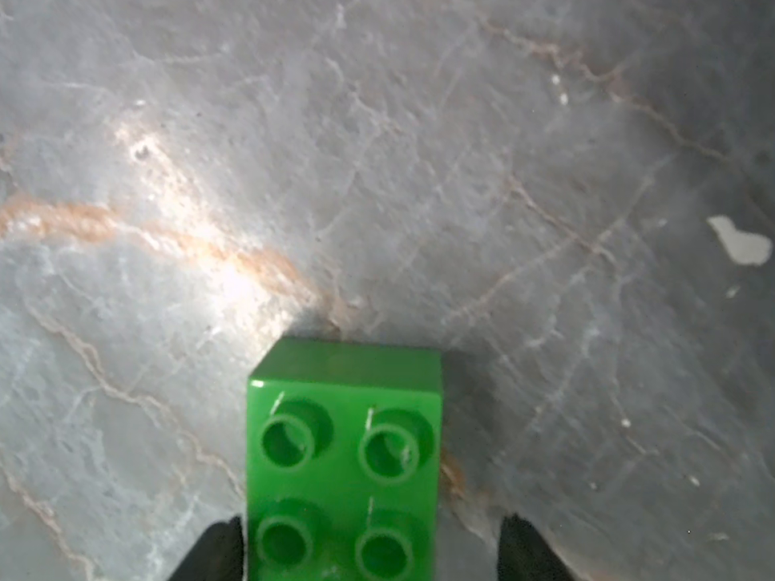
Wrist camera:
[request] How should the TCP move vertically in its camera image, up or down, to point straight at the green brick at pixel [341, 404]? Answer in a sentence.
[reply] Aiming the end effector at the green brick requires, in the camera image, a move up.
